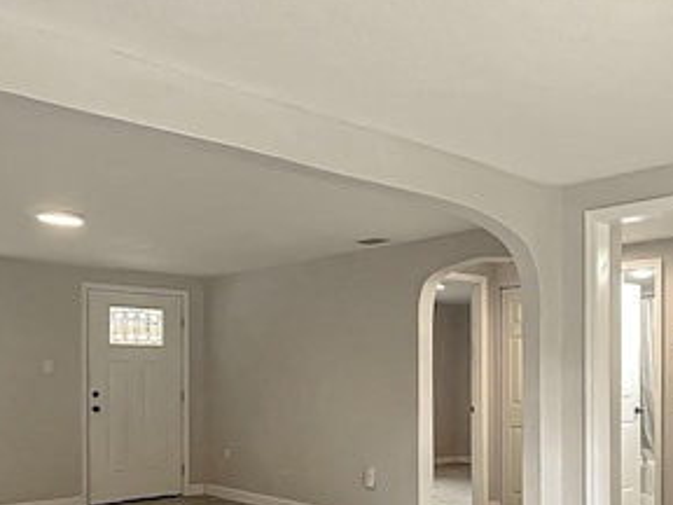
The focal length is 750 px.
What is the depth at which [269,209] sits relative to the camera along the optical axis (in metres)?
4.94

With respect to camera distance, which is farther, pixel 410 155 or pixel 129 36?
pixel 410 155

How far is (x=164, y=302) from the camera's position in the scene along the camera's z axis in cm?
826

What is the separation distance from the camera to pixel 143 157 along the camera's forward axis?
392 centimetres

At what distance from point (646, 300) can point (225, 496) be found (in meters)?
4.77

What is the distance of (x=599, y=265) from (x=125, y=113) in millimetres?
2485

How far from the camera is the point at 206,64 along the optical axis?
2.65 meters

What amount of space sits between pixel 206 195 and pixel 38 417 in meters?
3.86

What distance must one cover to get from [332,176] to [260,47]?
2.49 ft

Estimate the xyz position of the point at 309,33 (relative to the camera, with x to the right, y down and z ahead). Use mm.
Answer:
(-60, -634, 2391)

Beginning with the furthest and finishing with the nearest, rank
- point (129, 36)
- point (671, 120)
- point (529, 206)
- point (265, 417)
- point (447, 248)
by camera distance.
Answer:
point (265, 417), point (447, 248), point (529, 206), point (671, 120), point (129, 36)

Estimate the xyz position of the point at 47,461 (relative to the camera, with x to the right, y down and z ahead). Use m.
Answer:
(-2.64, 1.98, 7.35)

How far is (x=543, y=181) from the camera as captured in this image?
399cm

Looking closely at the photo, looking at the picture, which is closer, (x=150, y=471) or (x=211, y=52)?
(x=211, y=52)

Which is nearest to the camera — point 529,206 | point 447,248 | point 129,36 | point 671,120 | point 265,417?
point 129,36

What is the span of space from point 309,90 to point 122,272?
5573 millimetres

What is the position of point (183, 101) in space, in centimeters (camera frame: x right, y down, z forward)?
(-48, -48, 272)

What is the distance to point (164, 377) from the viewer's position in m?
8.15

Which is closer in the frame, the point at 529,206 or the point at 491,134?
the point at 491,134

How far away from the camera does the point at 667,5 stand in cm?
205

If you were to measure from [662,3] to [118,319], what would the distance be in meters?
6.79

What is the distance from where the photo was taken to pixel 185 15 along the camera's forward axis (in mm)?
2329

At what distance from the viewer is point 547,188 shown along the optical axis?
408cm
